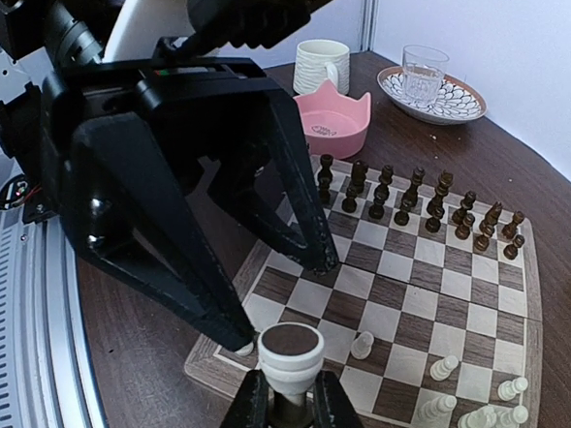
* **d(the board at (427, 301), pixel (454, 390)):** 3.2 inches
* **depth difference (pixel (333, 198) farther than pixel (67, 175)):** 10.0 inches
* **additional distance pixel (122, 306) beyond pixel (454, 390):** 3.1 inches
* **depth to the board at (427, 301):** 10.2 inches
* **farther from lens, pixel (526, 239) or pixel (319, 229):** pixel (526, 239)
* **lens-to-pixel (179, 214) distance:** 3.6 inches
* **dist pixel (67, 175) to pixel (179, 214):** 1.7 inches
